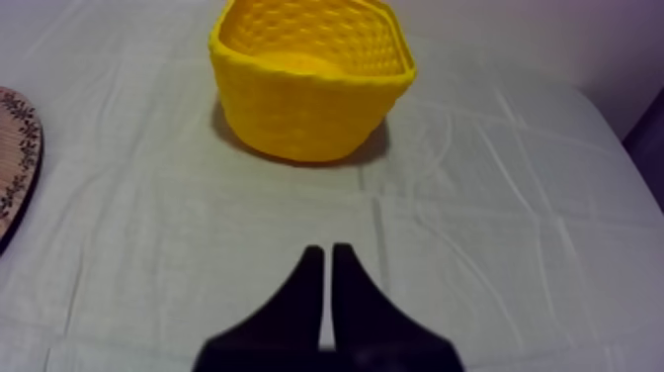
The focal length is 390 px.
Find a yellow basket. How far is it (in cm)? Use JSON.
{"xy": [309, 102], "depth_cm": 28.7}
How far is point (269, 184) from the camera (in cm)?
33.0
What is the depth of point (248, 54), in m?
0.43
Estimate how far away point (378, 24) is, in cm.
42.6
